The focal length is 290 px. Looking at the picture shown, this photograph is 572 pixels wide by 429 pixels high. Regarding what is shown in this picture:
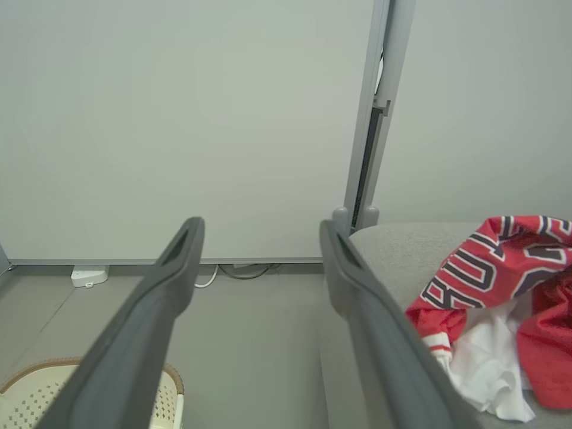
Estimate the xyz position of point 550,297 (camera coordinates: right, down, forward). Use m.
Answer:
(0.217, 0.068, 0.245)

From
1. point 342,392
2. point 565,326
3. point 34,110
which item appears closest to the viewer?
point 565,326

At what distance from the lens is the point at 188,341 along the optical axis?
65.8 cm

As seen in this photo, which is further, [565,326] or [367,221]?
[367,221]

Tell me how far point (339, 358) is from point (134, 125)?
0.588m

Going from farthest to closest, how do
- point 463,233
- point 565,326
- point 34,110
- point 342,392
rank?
1. point 34,110
2. point 463,233
3. point 342,392
4. point 565,326

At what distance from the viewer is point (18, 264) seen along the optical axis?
0.750 m

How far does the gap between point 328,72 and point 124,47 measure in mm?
400

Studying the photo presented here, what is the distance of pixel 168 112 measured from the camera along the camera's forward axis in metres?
0.592

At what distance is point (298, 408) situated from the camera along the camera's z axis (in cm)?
55.3

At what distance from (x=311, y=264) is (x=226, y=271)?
0.268 meters

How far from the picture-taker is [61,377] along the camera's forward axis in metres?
0.438

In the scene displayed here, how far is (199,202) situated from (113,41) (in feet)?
1.219

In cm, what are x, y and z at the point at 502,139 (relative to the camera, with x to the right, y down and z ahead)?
(49.7, -17.2, 68.9)

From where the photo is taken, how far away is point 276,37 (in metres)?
0.545

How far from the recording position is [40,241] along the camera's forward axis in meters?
0.719

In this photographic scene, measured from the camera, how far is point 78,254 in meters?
0.749

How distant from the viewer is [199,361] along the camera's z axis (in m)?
0.617

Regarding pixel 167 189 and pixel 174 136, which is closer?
pixel 174 136

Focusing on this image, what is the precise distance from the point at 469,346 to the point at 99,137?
719 millimetres

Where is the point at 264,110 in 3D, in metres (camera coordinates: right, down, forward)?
(-0.046, -0.220, 0.611)

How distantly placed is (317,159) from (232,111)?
0.219 metres

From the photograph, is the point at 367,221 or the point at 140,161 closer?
the point at 140,161
